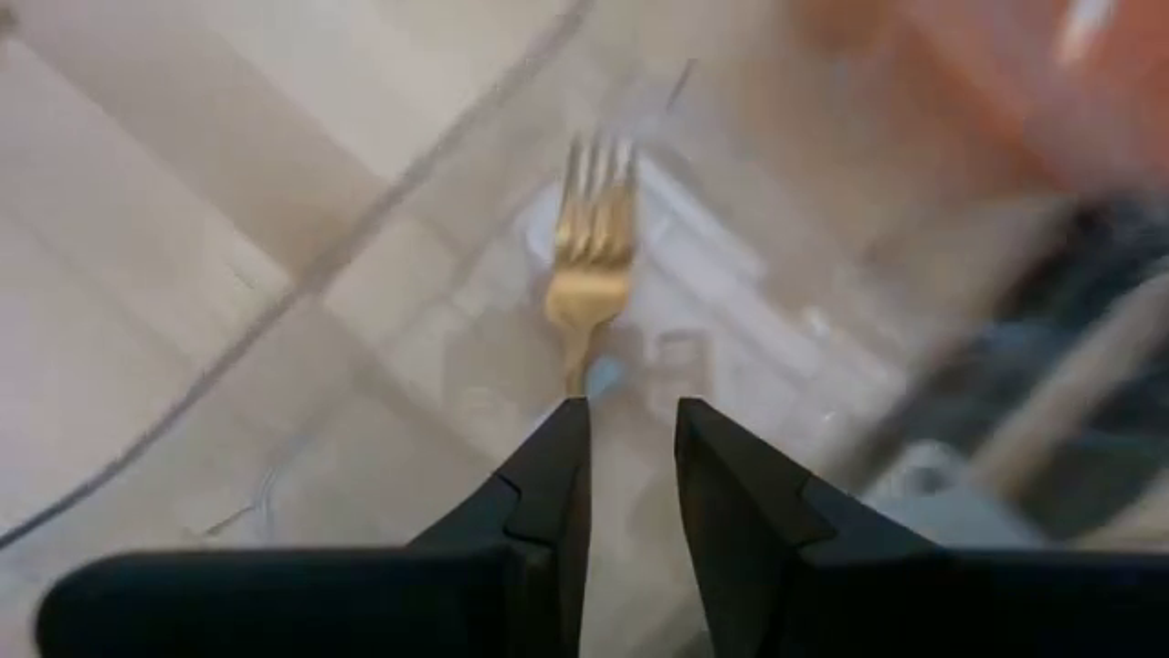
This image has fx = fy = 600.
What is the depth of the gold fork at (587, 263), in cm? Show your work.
Actual size ≈ 2.7 cm
Endpoints: (554, 258), (631, 270)
Size in pixels = sqrt((631 - 554)^2 + (270 - 258)^2) = 78 px
Depth = focal length * actual size / size in pixels = 600 * 2.7 / 78 = 20.8 cm
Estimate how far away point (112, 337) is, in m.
0.211
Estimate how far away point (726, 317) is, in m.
0.215
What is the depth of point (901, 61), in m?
0.212
